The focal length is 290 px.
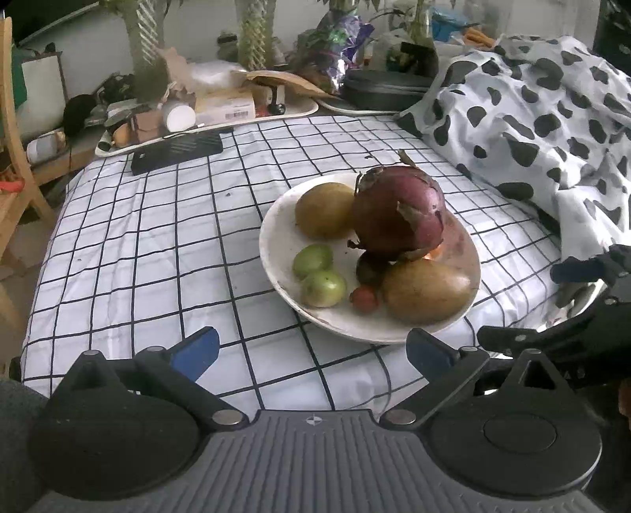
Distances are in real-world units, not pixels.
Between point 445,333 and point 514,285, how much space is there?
11.7 centimetres

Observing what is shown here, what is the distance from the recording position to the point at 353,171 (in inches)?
14.91

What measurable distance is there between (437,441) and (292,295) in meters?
0.176

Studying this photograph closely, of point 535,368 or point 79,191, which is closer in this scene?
point 535,368

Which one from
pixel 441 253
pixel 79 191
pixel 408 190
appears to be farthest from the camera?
pixel 79 191

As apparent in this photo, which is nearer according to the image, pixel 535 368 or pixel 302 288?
pixel 535 368

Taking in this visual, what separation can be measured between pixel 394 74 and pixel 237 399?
2.081 feet

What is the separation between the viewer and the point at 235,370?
19.7 centimetres

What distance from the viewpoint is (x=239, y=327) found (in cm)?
22.1

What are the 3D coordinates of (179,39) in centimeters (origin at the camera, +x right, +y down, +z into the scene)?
(-47.8, -79.5, 73.7)

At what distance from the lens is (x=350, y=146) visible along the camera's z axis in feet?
1.402

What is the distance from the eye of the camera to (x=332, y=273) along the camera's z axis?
22.2 cm

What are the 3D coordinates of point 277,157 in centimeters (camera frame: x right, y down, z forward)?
(-5.1, -14.8, 39.3)

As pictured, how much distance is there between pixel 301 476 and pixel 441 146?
0.497 meters

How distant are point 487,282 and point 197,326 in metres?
0.276

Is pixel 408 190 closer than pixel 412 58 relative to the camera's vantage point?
Yes

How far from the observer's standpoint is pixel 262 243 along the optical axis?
235mm

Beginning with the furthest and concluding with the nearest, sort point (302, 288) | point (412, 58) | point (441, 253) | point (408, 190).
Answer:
1. point (412, 58)
2. point (441, 253)
3. point (302, 288)
4. point (408, 190)

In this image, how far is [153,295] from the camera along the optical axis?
0.764ft

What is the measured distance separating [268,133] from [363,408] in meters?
0.420

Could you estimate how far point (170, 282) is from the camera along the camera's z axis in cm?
24.4

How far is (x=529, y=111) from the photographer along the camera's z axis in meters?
0.414

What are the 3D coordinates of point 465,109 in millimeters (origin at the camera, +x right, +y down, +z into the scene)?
(267, -269, 414)
